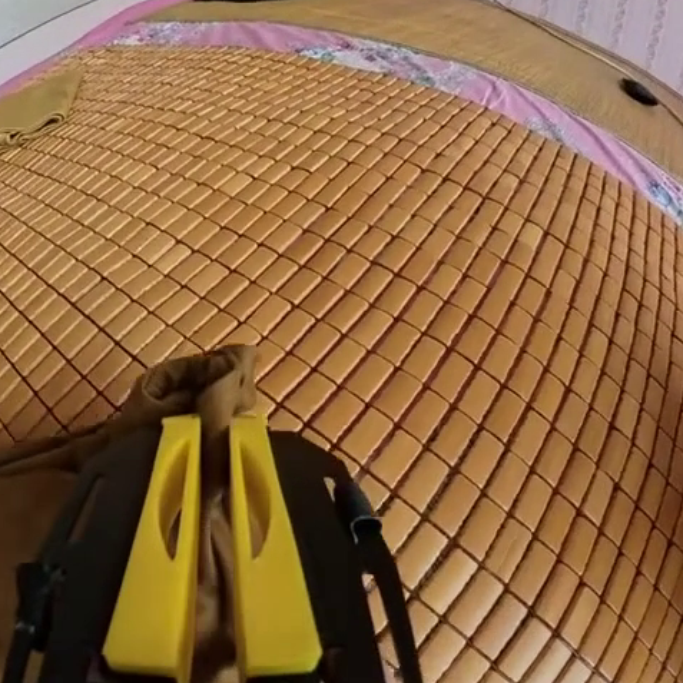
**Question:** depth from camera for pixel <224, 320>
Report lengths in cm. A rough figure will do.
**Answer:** 28 centimeters

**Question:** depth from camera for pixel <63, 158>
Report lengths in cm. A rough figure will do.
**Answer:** 42 centimeters

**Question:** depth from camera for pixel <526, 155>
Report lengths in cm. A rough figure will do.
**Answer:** 45 centimeters

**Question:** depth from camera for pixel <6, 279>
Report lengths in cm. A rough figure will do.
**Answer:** 29 centimeters

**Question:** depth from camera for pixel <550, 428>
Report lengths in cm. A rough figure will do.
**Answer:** 26 centimeters

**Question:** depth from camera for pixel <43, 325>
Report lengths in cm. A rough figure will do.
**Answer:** 26 centimeters

